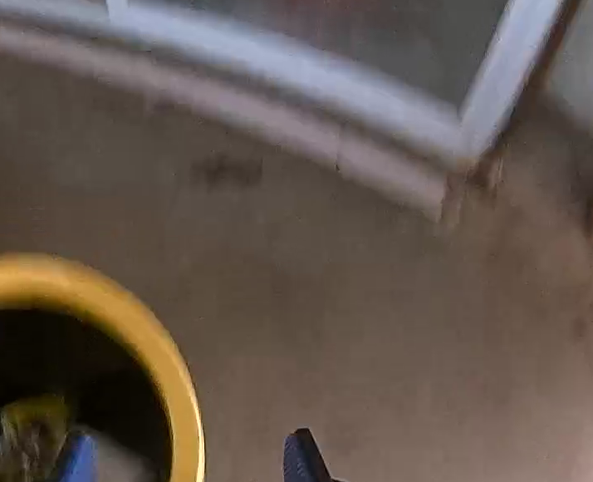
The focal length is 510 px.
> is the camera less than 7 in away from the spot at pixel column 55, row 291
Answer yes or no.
no
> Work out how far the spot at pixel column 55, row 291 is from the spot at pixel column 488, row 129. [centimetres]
54.6 cm
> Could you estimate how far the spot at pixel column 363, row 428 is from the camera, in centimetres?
58.3 cm
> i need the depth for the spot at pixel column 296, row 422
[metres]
0.573 m
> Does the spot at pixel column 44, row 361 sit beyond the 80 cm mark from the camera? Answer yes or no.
no
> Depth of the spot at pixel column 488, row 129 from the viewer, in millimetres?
625 mm
